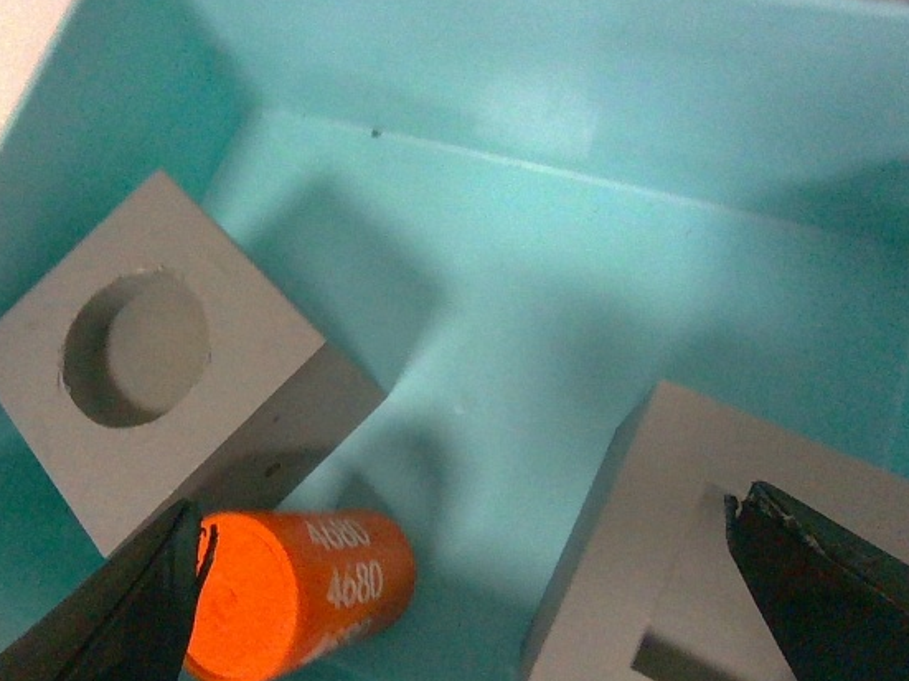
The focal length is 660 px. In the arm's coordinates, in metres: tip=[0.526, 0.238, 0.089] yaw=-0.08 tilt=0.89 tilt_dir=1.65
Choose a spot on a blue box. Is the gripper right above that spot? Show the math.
Blue box: pixel (550, 185)
Going straight down, the gripper lands at: (487, 558)
Error right in the picture ≈ 0.034 m
Error up in the picture ≈ 0.152 m
Picture right, in the arm's axes = (cos(yaw), sin(yaw)) = (cos(-0.08), sin(-0.08)) = (0.997, -0.080)
Picture up, in the arm's axes = (-sin(yaw), cos(yaw)) = (0.080, 0.997)
Move = error right × picture right + error up × picture up = 0.034 × (0.997, -0.080) + 0.152 × (0.080, 0.997) = (0.046, 0.149) m
Goal = tip + move = (0.526, 0.238) + (0.046, 0.149) = (0.572, 0.387) m
Distance to move = √(0.046² + 0.149²) = 0.156 m
Lined up (within 0.02 m)? 0.156 ≥ 0.02, so no
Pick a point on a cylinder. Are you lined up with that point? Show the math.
Cylinder: pixel (301, 584)
Going straight down, the gripper lands at: (487, 558)
Error right in the picture ≈ -0.042 m
Error up in the picture ≈ -0.011 m
Picture right, in the arm's axes = (cos(yaw), sin(yaw)) = (cos(-0.08), sin(-0.08)) = (0.997, -0.080)
Picture up, in the arm's axes = (-sin(yaw), cos(yaw)) = (0.080, 0.997)
Move = error right × picture right + error up × picture up = -0.042 × (0.997, -0.080) + (-0.011) × (0.080, 0.997) = (-0.043, -0.008) m
Goal = tip + move = (0.526, 0.238) + (-0.043, -0.008) = (0.483, 0.230) m
Distance to move = √((-0.043)² + (-0.008)²) = 0.044 m
Lined up (within 0.02 m)? 0.044 ≥ 0.02, so no
